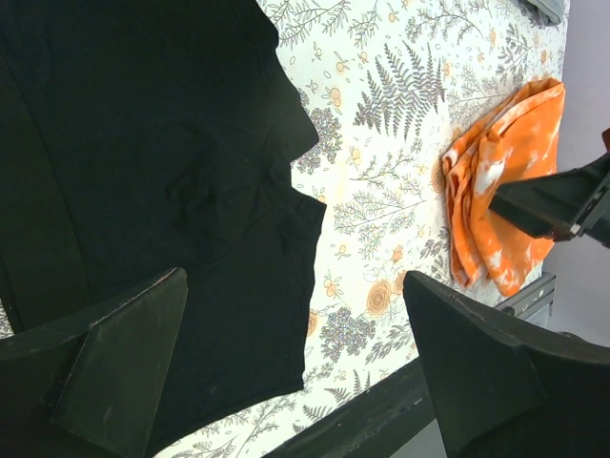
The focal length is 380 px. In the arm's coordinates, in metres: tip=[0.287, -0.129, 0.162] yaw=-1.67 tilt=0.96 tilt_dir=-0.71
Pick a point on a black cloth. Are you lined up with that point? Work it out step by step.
Black cloth: pixel (170, 119)
Where the gripper would land, going straight down: (167, 236)
Gap right in the picture ≈ 0.004 m
Gap up in the picture ≈ 0.076 m
Picture right, in the arm's axes = (cos(yaw), sin(yaw)) = (cos(-1.67), sin(-1.67)) = (-0.099, -0.995)
Picture up, in the arm's axes = (-sin(yaw), cos(yaw)) = (0.995, -0.099)
Move = gap right × picture right + gap up × picture up = 0.004 × (-0.099, -0.995) + 0.076 × (0.995, -0.099) = (0.075, -0.012) m
Goal = tip + move = (0.287, -0.129) + (0.075, -0.012) = (0.362, -0.141) m
Length of the move = √(0.075² + (-0.012)²) = 0.076 m
Lined up (within 0.02 m)? 0.076 ≥ 0.02, so no
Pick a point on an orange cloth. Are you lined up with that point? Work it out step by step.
Orange cloth: pixel (509, 145)
Where the gripper would land, going straight down: (167, 236)
Gap right in the picture ≈ 0.414 m
Gap up in the picture ≈ 0.082 m
Picture right, in the arm's axes = (cos(yaw), sin(yaw)) = (cos(-1.67), sin(-1.67)) = (-0.099, -0.995)
Picture up, in the arm's axes = (-sin(yaw), cos(yaw)) = (0.995, -0.099)
Move = gap right × picture right + gap up × picture up = 0.414 × (-0.099, -0.995) + 0.082 × (0.995, -0.099) = (0.041, -0.420) m
Goal = tip + move = (0.287, -0.129) + (0.041, -0.420) = (0.328, -0.549) m
Length of the move = √(0.041² + (-0.420)²) = 0.422 m
Lined up (within 0.02 m)? 0.422 ≥ 0.02, so no
